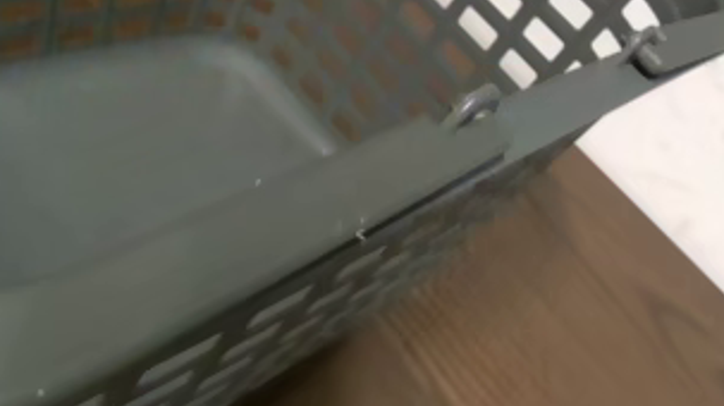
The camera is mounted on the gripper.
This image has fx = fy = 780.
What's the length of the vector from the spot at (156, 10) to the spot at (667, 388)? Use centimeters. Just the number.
45.2
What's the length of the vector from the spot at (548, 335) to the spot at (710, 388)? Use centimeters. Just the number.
15.8
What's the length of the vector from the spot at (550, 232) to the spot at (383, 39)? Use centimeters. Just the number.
24.9
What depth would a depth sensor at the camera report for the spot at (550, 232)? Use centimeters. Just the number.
63.4
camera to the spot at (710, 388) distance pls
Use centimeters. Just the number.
59.6
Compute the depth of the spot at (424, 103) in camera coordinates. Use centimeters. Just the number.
46.5
